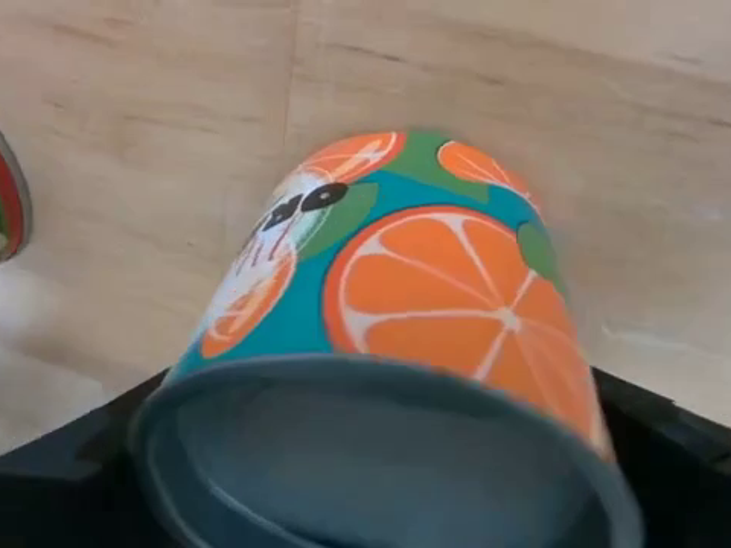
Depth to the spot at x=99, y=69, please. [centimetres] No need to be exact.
About 10 cm
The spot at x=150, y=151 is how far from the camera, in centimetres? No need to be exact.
About 11 cm
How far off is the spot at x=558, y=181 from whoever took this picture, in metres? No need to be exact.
About 0.10 m
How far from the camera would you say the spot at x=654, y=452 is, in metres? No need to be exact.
About 0.07 m
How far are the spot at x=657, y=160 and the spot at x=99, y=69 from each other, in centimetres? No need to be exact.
About 11 cm
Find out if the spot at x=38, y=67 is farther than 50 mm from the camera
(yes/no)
Yes
